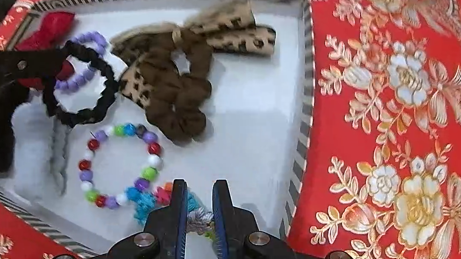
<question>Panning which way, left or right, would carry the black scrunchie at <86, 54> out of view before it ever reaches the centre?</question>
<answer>Right</answer>
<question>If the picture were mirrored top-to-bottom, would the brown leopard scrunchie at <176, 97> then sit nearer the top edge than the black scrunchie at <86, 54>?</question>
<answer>Yes</answer>
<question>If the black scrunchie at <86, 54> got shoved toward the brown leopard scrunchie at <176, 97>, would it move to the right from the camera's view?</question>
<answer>Yes</answer>
